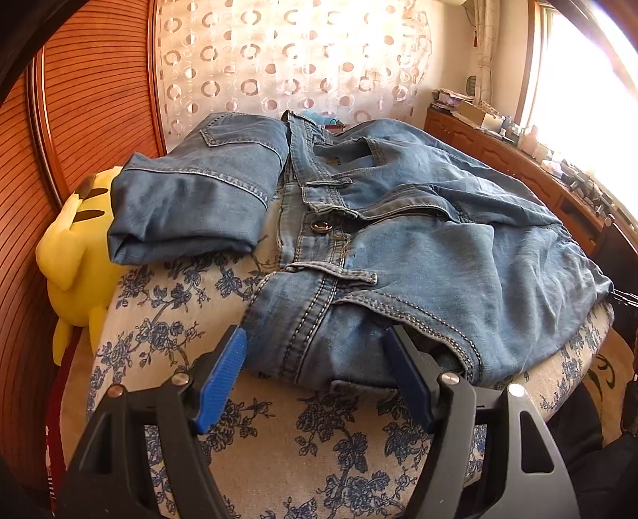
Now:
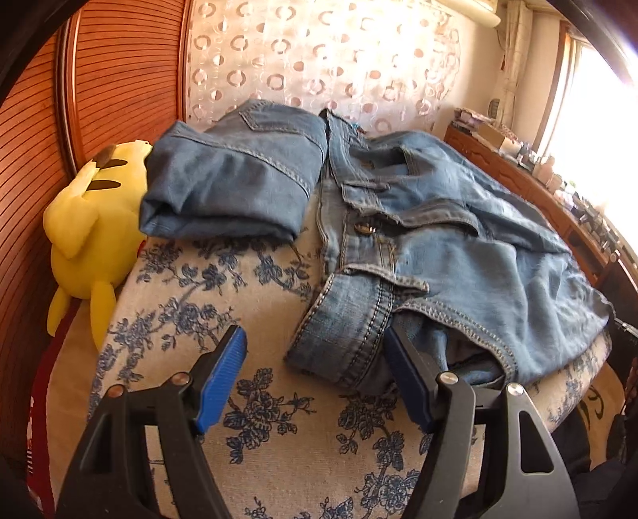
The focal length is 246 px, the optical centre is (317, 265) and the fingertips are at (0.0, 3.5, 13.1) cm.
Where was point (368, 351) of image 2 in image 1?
[300, 344]
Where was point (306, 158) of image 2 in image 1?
[260, 167]
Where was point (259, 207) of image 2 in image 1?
[211, 225]
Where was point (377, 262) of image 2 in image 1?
[325, 258]
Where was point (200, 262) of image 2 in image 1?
[169, 282]
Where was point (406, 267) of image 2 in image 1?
[359, 261]
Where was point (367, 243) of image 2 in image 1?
[322, 242]
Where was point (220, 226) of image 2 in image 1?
[180, 248]
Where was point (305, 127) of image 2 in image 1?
[261, 135]
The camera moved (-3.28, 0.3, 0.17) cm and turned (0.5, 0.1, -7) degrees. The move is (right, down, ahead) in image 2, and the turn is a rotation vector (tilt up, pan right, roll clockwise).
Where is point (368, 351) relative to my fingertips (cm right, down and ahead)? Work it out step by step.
Match in image 1: (300, 344)
Lens distortion: small
Corrected for the turn = (300, 344) rotated by (-0.5, -0.1, 7) degrees = (290, 344)
Disparity in x = 290 - 368 = -78 px
Pixels from centre = 290 - 317 = -27 px
Depth = (focal length * move right - pixels from centre * move ahead) / disparity = (246 * (-3.28) - (-27) * 0.17) / (-78) = (-806.88 - (-4.59)) / (-78) = -802.29 / (-78) = 10.3 cm
Right of the camera ≈ 2.3 cm
Down from the camera ≈ 3.8 cm
From the fingertips = (right, down, depth) - fingertips = (2.3, 3.8, 10.3) - (0.0, 3.5, 13.1) = (2.3, 0.3, -2.8) cm
Between the fingers? maybe
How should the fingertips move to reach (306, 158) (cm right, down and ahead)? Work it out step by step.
Match in image 1: (260, 167)
Lens distortion: too large to triangulate
Depth by eye ≈ 21.7 cm
Right of the camera ≈ -1.0 cm
Down from the camera ≈ -10.1 cm
From the fingertips = (right, down, depth) - fingertips = (-1.0, -10.1, 21.7) - (0.0, 3.5, 13.1) = (-1.0, -13.6, 8.6) cm
Between the fingers? no
